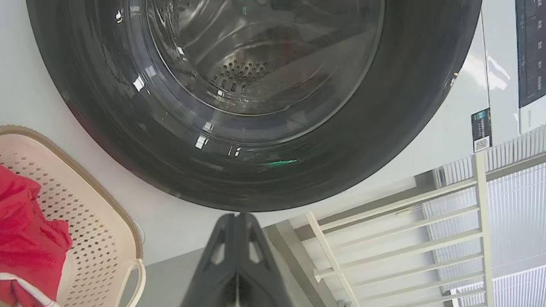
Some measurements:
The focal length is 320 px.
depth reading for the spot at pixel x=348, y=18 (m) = 0.41
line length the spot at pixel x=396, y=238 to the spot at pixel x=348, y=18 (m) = 1.90
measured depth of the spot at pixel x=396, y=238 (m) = 2.03
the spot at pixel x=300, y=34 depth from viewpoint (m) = 0.44
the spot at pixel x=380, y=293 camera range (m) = 2.29
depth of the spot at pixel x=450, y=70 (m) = 0.39
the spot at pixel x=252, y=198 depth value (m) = 0.48
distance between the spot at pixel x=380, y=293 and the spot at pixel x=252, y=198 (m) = 2.22
